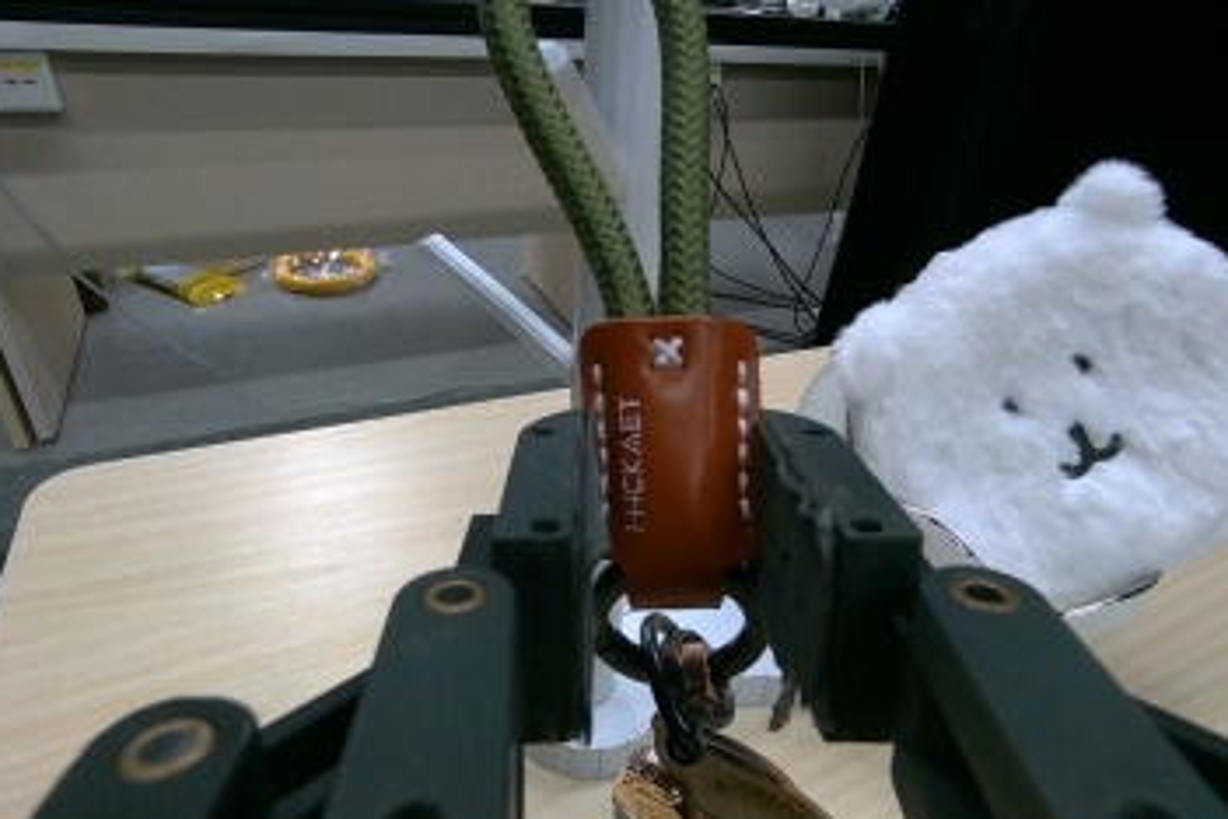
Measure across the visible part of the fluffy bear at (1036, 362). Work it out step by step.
Actual size ≈ 12.6 cm
Edge pixels: (950, 249), (1185, 558)
Size in the image = √((1185 - 950)² + (558 - 249)²) = 388 px
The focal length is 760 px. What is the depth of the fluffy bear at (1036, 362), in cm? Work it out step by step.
Depth = focal length × actual size / size in the image = 760 × 12.6 / 388 = 24.7 cm
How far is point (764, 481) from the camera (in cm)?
9.7
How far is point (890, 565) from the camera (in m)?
0.07
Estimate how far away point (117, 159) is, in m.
1.23
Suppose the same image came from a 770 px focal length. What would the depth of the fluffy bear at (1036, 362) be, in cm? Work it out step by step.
Depth = focal length × actual size / size in the image = 770 × 12.6 / 388 = 25.0 cm
